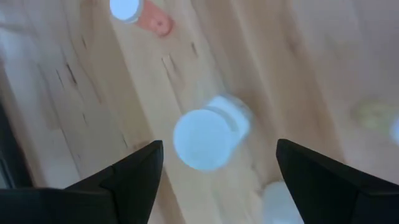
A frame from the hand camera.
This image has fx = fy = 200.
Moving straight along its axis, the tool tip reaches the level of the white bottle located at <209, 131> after 0.013 metres.
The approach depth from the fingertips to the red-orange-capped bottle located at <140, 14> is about 0.077 metres.
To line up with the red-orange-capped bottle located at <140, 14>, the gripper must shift left.
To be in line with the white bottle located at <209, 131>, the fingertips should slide 0.005 metres to the left.
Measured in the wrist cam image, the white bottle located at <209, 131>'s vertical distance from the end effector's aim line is 0.004 metres up.
